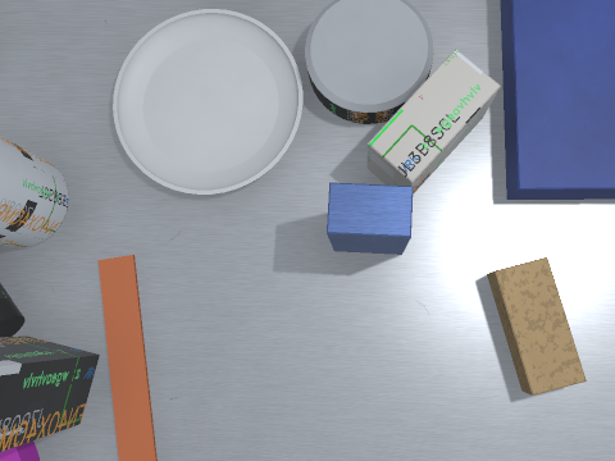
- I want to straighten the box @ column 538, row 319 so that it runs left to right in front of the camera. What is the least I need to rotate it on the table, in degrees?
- About 75 degrees.
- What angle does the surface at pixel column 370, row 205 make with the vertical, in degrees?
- About 90 degrees.
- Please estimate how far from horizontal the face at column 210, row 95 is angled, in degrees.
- About 0 degrees.
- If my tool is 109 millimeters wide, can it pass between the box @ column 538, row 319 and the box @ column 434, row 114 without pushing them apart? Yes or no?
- No.
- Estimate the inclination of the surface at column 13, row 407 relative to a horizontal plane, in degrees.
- About 90 degrees.
